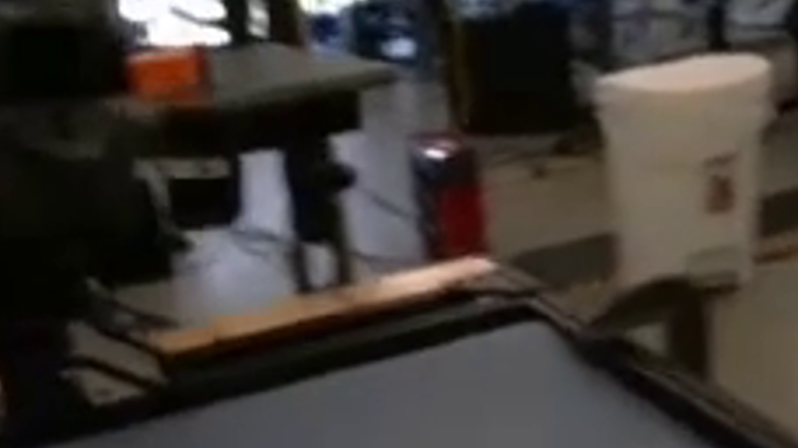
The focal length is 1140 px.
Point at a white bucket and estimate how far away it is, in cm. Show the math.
Position in the image: (680, 106)
Endpoints: (607, 169), (757, 169)
Span in pixels = 757 - 607 = 150 px
Actual span ~ 39.4 cm
Depth = focal length * actual span / span in pixels = 1140 * 39.4 / 150 = 299.4 cm
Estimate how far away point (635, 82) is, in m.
3.004
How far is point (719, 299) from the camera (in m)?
3.149
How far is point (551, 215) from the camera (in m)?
4.004
